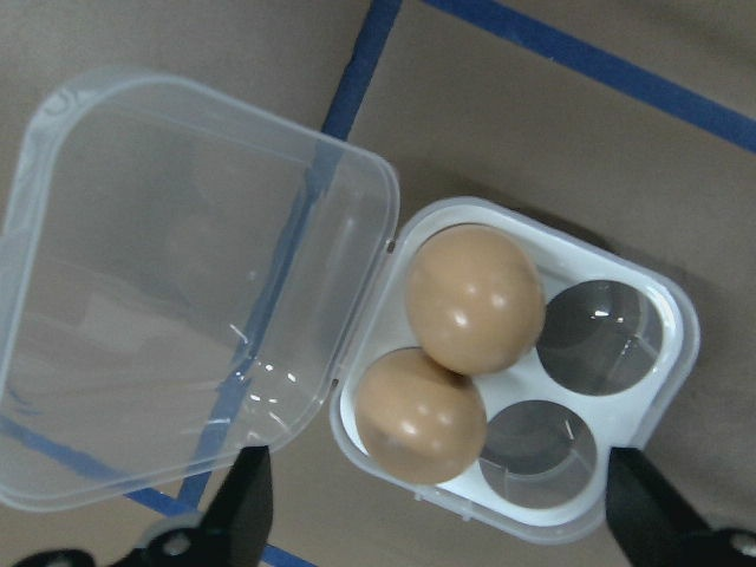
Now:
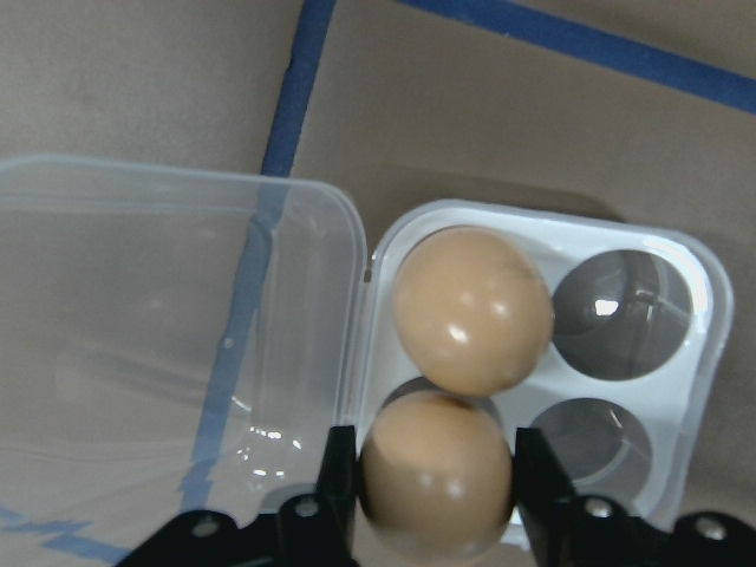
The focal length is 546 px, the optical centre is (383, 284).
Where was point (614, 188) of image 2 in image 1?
[629, 209]
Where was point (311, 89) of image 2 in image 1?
[367, 85]
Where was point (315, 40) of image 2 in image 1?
[377, 41]
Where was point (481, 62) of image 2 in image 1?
[524, 80]
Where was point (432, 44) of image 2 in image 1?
[483, 58]
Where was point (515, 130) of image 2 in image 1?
[547, 146]
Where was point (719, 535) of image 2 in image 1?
on the gripper
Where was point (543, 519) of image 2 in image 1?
on the gripper
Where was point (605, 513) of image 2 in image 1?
on the gripper
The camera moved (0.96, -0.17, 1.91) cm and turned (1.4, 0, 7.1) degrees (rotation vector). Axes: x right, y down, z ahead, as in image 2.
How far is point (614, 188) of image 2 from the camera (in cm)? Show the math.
Same point in image 1: (629, 209)
Lens distortion: small
With the camera's turn undone = (629, 209) rotated by (-1.4, 0, -7.1) degrees = (618, 193)
Disparity in y = 193 - 188 = 5 px, too small to triangulate
Depth by eye ≈ 18.1 cm
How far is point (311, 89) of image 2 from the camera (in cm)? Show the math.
Same point in image 1: (367, 85)
Lens distortion: small
With the camera's turn undone = (367, 85) rotated by (-1.4, 0, -7.1) degrees = (344, 103)
Disparity in x = 344 - 311 = 33 px
Pixels from centre = 344 - 383 = -39 px
Depth = (focal length × move right - pixels from centre × move ahead) / disparity = (546 × 0.96 - (-39) × 1.91) / 33 = (524.16 - (-74.49)) / 33 = 598.65 / 33 = 18.1 cm
